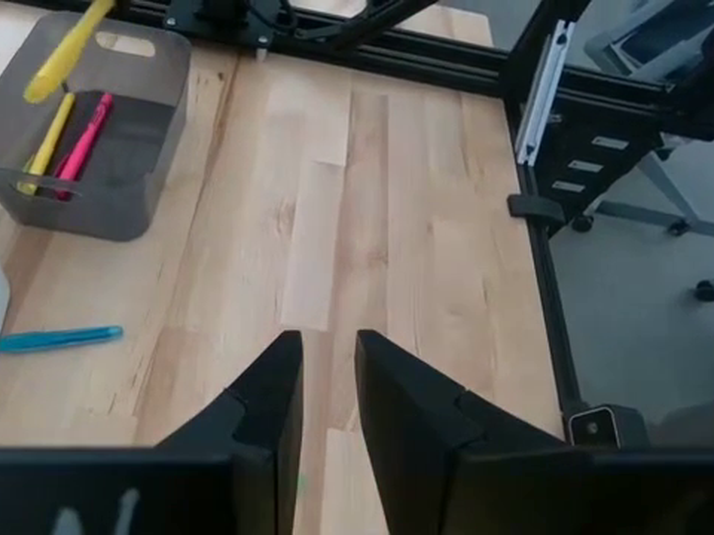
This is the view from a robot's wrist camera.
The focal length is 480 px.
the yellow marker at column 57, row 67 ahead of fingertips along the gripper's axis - 23.7 cm
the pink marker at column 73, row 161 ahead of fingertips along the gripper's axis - 35.4 cm
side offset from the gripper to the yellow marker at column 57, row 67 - Left 15.9 cm
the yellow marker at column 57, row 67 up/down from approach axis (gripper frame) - Up 7.4 cm
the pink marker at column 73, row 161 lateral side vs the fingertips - Left
